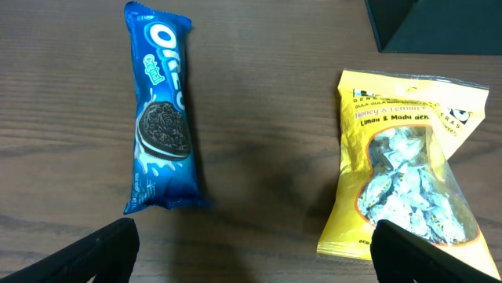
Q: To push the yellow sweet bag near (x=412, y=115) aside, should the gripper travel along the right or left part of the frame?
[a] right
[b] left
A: a
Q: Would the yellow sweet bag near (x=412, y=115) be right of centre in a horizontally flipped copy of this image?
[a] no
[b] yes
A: a
